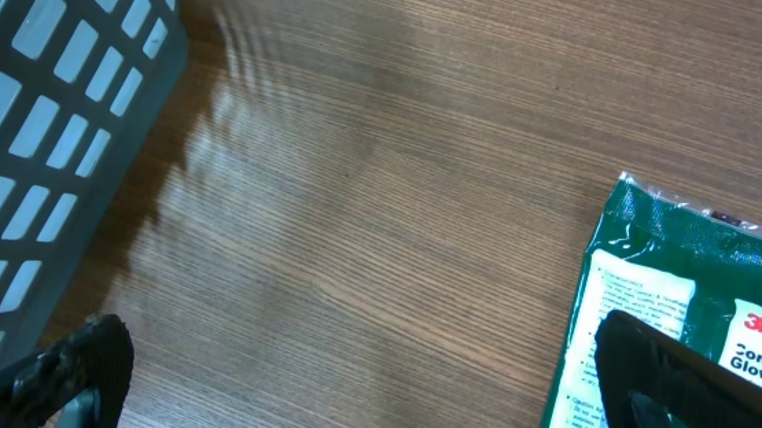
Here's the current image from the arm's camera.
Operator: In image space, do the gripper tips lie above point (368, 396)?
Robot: Yes.
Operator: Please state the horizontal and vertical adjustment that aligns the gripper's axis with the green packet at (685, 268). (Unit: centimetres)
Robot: 17 centimetres to the right; 7 centimetres down.
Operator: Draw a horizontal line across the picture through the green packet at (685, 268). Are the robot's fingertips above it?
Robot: No.
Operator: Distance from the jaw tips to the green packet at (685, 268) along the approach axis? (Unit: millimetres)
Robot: 120 millimetres.
